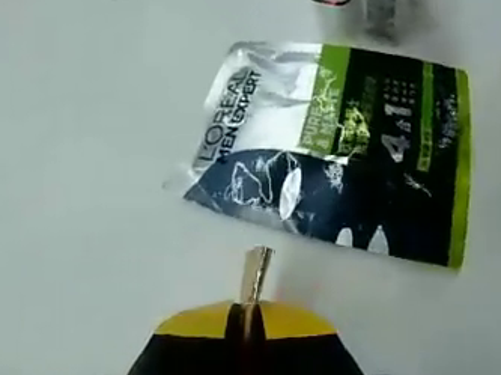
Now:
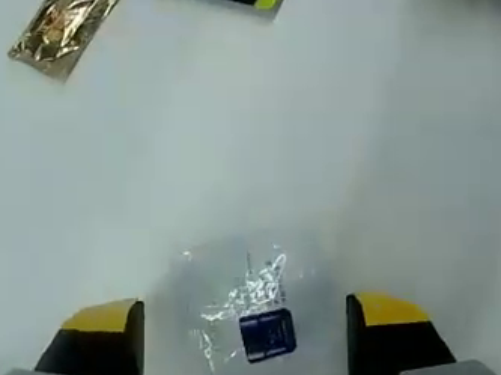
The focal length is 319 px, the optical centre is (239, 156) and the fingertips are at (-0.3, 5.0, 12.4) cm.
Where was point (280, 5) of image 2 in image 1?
[464, 249]
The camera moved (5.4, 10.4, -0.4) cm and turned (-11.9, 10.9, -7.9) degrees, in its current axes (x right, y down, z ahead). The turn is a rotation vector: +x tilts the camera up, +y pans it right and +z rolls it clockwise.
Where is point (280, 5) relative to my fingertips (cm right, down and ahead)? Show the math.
In image 1: (464, 249)
Lens distortion: too large to triangulate
Estimated depth ≈ 14.4 cm
Right of the camera ≈ 2.0 cm
Down from the camera ≈ -7.4 cm
From the fingertips = (right, down, depth) - fingertips = (2.0, -7.4, 14.4) - (-0.3, 5.0, 12.4) = (2.3, -12.4, 2.0) cm
Is that point where the fingertips would close? no
